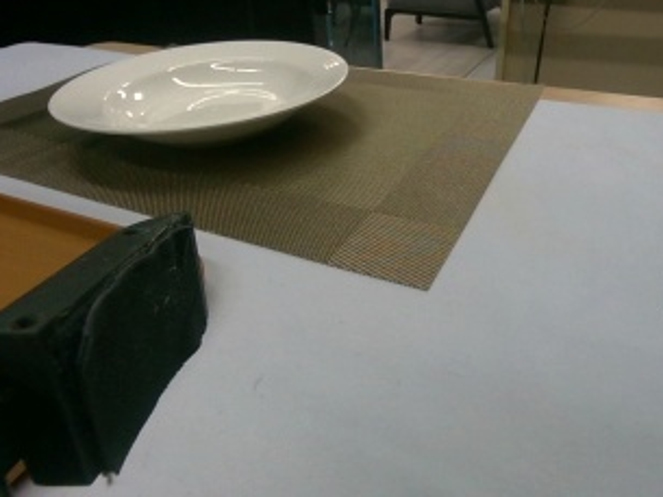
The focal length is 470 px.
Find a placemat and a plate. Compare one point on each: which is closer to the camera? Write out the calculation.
Placemat: pixel (348, 189), depth ≈ 28.6 cm
Plate: pixel (201, 94), depth ≈ 41.0 cm
Compare the depths: 28.6 < 41.0
Answer: placemat
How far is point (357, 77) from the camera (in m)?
0.475
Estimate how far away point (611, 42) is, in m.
1.381
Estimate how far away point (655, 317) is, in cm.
19.3
